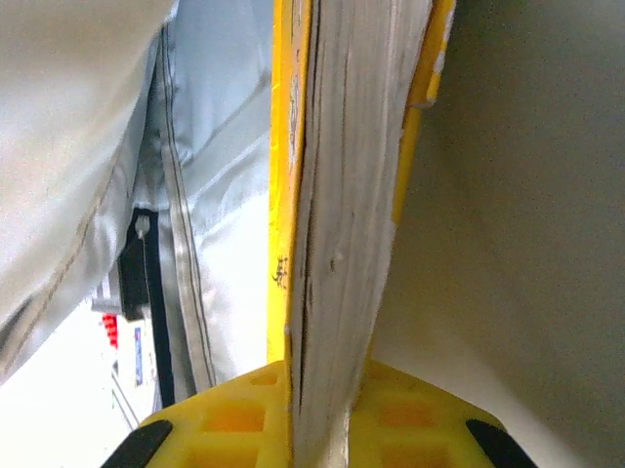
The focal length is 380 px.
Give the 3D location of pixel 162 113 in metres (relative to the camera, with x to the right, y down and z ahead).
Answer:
(-0.117, -0.094, 0.294)

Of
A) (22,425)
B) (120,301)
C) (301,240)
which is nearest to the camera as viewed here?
(301,240)

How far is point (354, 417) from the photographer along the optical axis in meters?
0.07

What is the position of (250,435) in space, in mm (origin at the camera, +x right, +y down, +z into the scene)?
(-10, 32, 60)

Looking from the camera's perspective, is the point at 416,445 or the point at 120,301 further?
the point at 120,301

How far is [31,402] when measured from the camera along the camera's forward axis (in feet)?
1.88

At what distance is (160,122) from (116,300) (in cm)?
20.5

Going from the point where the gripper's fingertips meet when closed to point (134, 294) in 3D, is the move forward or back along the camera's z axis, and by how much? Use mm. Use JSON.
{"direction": "forward", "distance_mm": 292}

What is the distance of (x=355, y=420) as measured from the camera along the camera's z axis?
64 mm

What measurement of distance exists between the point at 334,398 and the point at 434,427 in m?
0.02

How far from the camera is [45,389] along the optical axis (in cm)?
58.3

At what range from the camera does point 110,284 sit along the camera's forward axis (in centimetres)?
41.3

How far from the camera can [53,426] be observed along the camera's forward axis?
59.9cm

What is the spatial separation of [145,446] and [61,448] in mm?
745

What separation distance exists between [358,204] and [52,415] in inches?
29.33

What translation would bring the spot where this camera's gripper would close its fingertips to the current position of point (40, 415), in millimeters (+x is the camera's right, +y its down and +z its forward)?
(-424, 246, 491)

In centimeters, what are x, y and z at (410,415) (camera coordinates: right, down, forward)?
(1.8, 3.4, 7.1)

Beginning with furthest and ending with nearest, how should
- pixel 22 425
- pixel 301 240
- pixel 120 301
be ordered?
1. pixel 22 425
2. pixel 120 301
3. pixel 301 240

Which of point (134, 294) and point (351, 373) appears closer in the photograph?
point (351, 373)

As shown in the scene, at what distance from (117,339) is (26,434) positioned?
10.08 inches

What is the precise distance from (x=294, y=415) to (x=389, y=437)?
0.01 m

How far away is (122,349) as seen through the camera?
0.48 m

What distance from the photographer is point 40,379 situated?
22.67 inches

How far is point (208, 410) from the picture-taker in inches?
2.71

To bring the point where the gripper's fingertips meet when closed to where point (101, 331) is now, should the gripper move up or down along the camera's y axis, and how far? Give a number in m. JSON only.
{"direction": "down", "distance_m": 0.125}

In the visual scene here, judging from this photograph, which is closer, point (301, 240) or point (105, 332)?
point (301, 240)

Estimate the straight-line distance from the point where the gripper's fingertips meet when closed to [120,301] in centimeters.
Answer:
34.8
